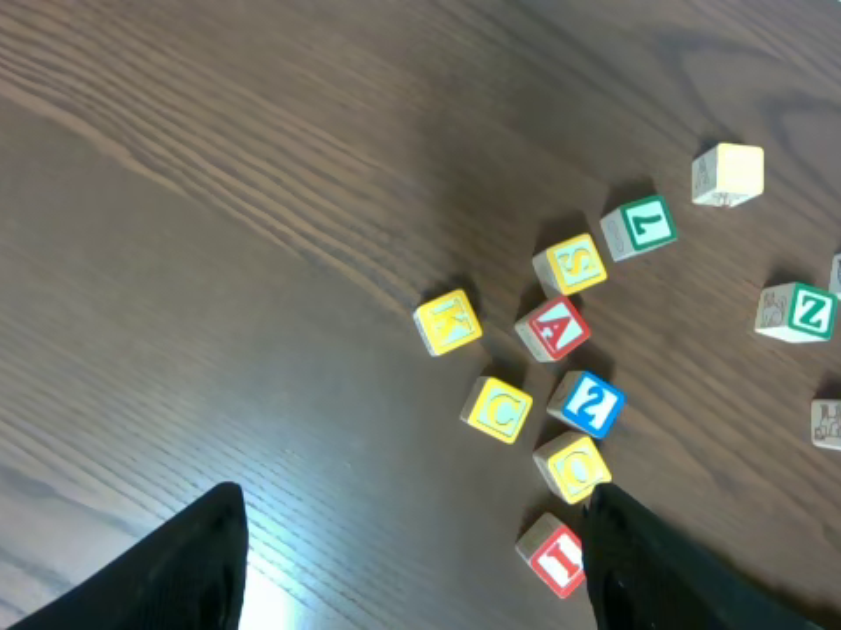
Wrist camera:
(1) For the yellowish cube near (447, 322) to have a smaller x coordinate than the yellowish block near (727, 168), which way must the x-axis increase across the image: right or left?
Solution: right
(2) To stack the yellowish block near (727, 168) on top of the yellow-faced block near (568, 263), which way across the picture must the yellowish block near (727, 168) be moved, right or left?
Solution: left
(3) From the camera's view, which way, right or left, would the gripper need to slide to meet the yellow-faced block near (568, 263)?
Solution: right
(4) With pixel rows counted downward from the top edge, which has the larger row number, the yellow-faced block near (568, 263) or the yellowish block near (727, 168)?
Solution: the yellow-faced block
